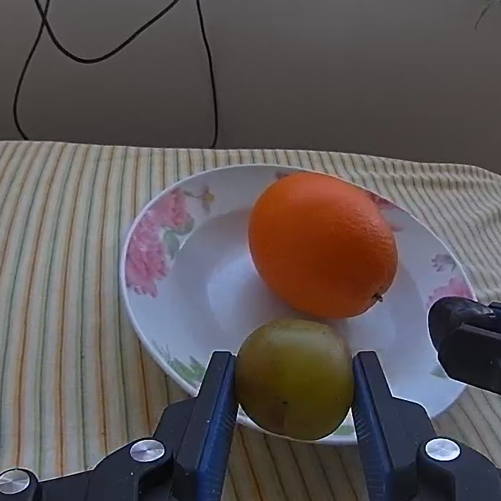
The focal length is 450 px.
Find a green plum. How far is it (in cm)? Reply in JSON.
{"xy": [295, 378], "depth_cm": 9.8}
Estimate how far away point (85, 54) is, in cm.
41.3
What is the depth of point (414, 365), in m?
0.199
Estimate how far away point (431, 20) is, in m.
0.488
